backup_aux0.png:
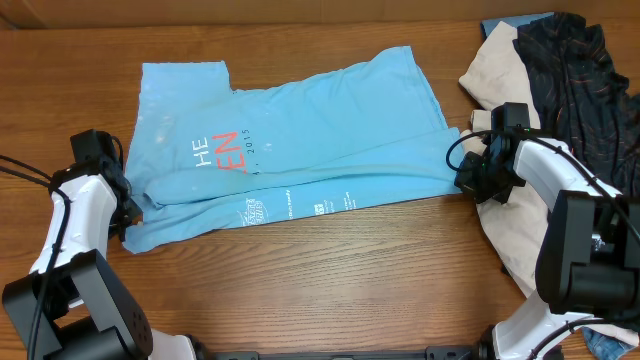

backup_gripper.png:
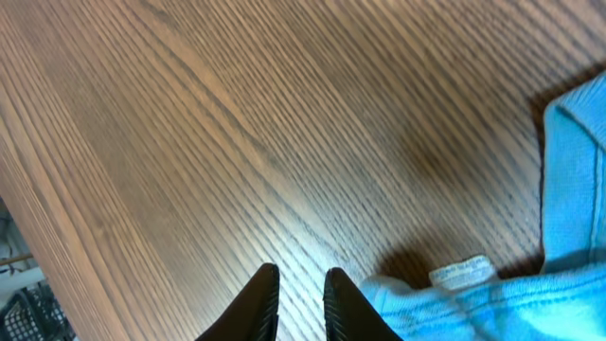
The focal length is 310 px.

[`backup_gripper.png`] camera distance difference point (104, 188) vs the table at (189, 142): 3.9cm
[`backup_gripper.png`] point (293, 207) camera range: 16.9cm
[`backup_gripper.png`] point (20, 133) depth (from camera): 27.1cm
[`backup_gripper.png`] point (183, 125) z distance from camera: 19.4cm
